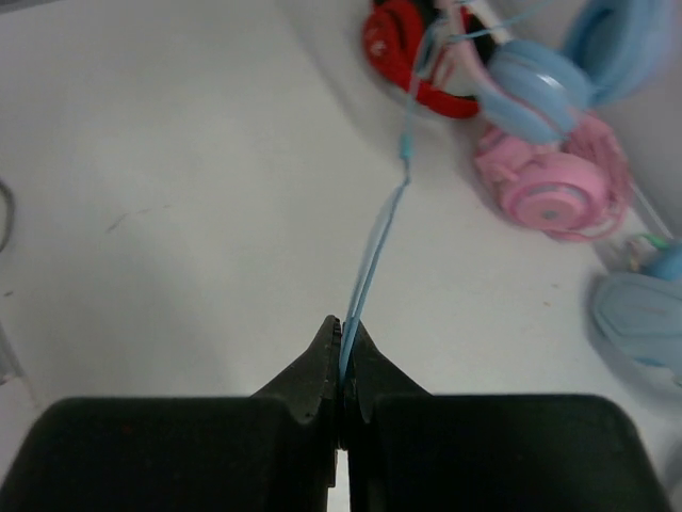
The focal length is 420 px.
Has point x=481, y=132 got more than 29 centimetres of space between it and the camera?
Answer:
yes
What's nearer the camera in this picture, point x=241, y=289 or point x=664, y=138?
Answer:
point x=241, y=289
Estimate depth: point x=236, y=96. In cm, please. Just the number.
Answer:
46.8
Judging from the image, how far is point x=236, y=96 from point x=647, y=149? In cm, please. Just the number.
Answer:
56.2
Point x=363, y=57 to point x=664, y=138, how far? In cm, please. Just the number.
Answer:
42.1
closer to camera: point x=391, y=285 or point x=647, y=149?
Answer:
point x=391, y=285
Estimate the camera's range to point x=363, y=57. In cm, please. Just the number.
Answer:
52.5
